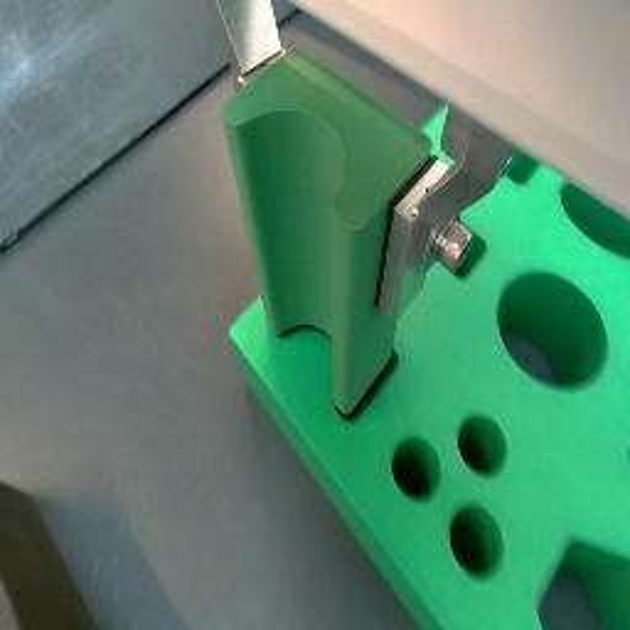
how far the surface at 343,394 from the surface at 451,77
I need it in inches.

4.4 inches.

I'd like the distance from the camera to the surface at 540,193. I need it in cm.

23.0 centimeters.

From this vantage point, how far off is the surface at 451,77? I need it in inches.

2.8 inches.

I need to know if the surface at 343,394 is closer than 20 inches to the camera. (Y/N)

Y.

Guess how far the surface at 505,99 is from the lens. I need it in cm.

6.6 centimeters.

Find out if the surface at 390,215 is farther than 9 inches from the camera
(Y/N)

N.

